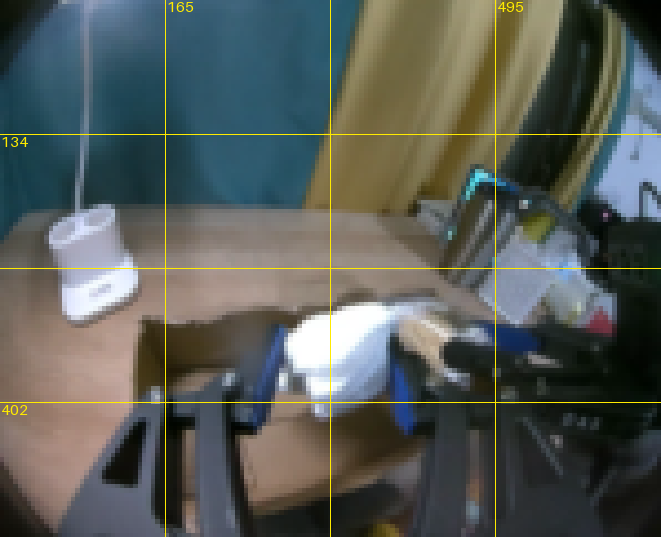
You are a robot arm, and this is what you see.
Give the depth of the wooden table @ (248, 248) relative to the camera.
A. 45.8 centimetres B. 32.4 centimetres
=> B
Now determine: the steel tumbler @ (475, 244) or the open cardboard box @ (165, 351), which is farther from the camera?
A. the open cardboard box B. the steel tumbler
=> B
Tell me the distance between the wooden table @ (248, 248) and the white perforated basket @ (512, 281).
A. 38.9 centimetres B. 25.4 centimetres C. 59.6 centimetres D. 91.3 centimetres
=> A
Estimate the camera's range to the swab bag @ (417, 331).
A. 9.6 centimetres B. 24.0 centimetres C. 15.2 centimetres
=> C
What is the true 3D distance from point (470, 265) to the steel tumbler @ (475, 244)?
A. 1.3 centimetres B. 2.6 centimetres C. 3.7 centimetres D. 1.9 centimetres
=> C
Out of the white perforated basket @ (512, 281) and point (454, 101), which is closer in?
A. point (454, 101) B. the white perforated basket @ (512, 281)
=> B
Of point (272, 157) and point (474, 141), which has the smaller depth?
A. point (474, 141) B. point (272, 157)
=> B
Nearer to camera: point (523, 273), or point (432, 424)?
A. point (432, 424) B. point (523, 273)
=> A
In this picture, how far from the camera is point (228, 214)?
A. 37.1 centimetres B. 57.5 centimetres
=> A
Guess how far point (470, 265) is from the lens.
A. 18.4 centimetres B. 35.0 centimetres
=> B
